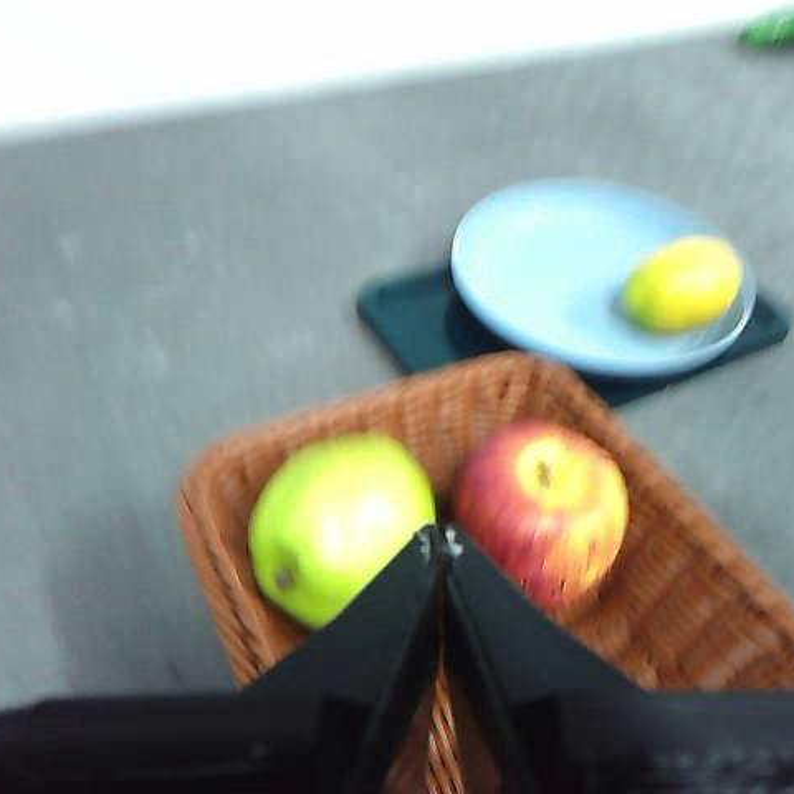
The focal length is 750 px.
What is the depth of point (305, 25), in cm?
71.8
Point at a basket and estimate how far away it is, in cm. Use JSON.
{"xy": [675, 614], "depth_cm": 31.5}
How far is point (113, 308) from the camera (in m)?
0.494
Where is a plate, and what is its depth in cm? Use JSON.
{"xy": [543, 263], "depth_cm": 55.6}
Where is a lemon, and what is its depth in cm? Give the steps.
Position in the image: (683, 285)
Opposite edges: (634, 322), (734, 252)
Size in pixels = √((734 − 634)² + (322 − 252)²) = 122 px
True size ≈ 7.6 cm
Distance = focal length × true size / size in pixels = 750 × 7.6 / 122 = 46.7 cm
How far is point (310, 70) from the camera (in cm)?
74.9
